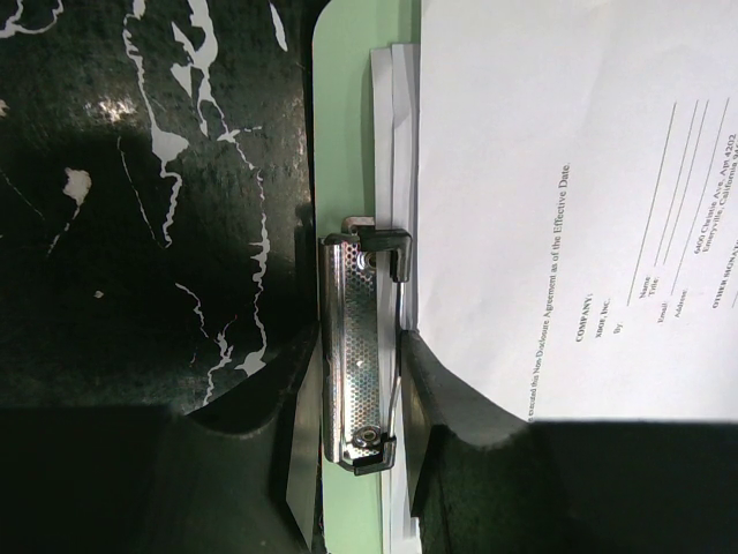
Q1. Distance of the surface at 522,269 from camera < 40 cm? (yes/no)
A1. yes

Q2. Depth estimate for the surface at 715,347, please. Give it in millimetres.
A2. 207 mm

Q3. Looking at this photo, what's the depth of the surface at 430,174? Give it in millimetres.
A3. 140 mm

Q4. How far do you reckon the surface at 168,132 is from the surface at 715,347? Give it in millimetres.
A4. 241 mm

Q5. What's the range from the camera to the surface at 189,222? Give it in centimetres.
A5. 11.3 cm

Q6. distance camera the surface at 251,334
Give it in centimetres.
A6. 13.7 cm

